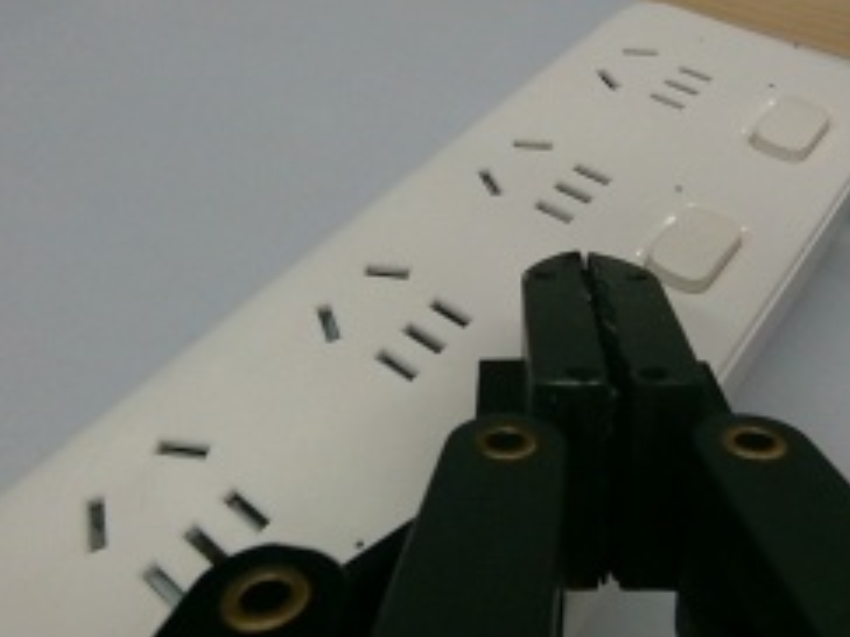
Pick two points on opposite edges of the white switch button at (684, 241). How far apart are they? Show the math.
Real span ~ 1.2 cm
Edge pixels: (664, 226), (720, 268)
Span in pixels = sqrt((720 - 664)**2 + (268 - 226)**2) = 70 px
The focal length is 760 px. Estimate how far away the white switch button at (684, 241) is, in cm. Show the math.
Depth = focal length * real span / span in pixels = 760 * 1.2 / 70 = 13.0 cm
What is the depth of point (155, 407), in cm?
10.9
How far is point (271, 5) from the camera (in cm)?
24.8
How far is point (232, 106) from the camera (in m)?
0.210
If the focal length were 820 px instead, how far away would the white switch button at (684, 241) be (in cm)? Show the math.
Depth = focal length * real span / span in pixels = 820 * 1.2 / 70 = 14.1 cm
